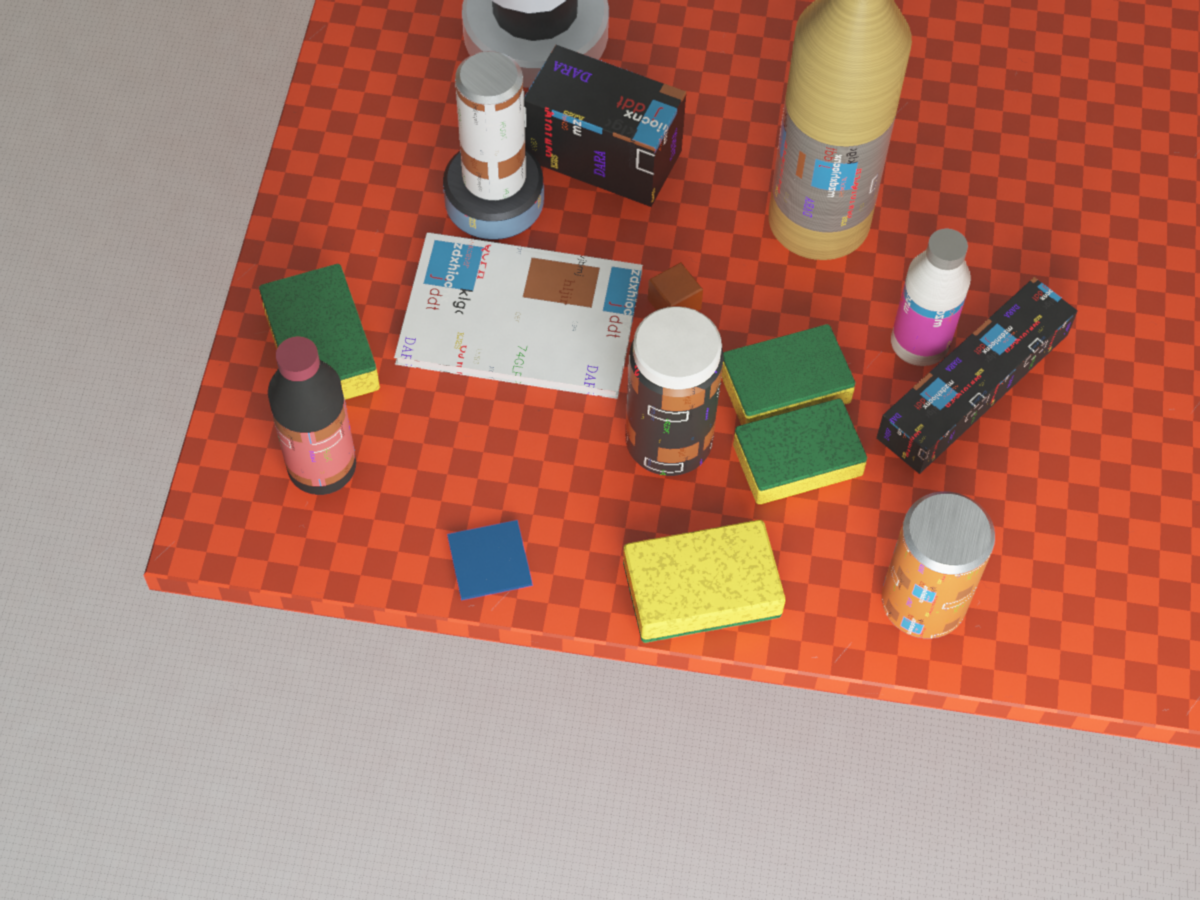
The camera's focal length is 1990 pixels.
- the box at (604, 125) camera distance: 165 centimetres
- the bottle at (932, 300) camera distance: 155 centimetres
- the cube at (675, 289) camera distance: 163 centimetres
- the point at (132, 430) camera distance: 251 centimetres
- the point at (561, 277) camera distance: 166 centimetres
- the point at (131, 875) camera distance: 223 centimetres
- the point at (14, 376)/the point at (886, 433) closer to camera: the point at (886, 433)
